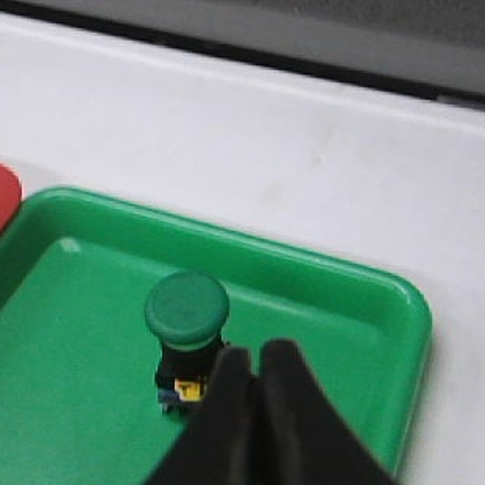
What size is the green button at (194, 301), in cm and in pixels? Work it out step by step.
True size ≈ 3.6 cm
Edges: (158, 338), (216, 280)
Apparent size = sqrt((216 - 158)^2 + (338 - 280)^2) = 82 px
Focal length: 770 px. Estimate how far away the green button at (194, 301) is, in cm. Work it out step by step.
Depth = focal length * true size / apparent size = 770 * 3.6 / 82 = 33.8 cm
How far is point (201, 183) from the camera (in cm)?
50.7
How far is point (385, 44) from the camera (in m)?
0.550
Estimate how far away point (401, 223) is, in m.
0.477
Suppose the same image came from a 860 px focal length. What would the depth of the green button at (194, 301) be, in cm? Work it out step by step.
Depth = focal length * true size / apparent size = 860 * 3.6 / 82 = 37.8 cm
